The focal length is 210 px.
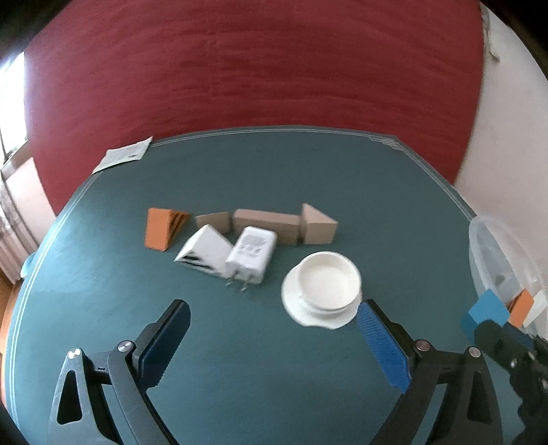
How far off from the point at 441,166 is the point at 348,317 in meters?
0.843

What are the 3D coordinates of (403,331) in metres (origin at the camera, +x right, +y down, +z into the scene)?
(0.057, 0.041, 0.075)

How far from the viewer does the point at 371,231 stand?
226 mm

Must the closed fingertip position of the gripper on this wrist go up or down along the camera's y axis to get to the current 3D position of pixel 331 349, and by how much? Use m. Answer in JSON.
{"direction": "down", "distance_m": 0.048}

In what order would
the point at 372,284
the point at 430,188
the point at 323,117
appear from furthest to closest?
the point at 323,117
the point at 430,188
the point at 372,284

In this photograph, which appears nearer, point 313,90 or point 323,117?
point 313,90

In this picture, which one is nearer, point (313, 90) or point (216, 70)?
point (216, 70)

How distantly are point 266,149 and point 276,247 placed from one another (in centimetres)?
23.1

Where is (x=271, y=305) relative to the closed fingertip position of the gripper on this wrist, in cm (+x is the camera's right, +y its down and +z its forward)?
(-0.3, 1.9, 3.5)

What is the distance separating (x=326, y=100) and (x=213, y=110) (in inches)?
11.27

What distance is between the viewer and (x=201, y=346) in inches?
5.44

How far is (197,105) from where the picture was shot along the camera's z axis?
16.25 inches

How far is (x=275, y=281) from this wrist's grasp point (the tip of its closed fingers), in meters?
0.051

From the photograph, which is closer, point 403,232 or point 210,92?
point 403,232

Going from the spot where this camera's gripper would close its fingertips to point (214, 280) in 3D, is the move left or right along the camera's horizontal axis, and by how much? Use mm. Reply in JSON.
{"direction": "left", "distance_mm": 54}

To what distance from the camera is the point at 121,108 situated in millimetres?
355

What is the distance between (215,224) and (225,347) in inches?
4.60

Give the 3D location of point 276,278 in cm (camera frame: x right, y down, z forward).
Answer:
(0.1, 3.4, 18.4)

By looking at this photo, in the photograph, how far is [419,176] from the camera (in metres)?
0.334

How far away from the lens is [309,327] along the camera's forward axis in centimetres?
15.3

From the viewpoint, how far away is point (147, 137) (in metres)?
0.431

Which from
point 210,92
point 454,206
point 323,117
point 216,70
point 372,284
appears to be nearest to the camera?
point 372,284

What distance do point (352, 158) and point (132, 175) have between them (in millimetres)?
410

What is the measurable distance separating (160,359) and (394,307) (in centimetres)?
18.1

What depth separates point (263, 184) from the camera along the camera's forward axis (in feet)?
0.926

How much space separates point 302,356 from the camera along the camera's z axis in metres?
0.137

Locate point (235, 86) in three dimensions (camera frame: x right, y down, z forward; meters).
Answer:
(-0.096, -0.362, 0.400)
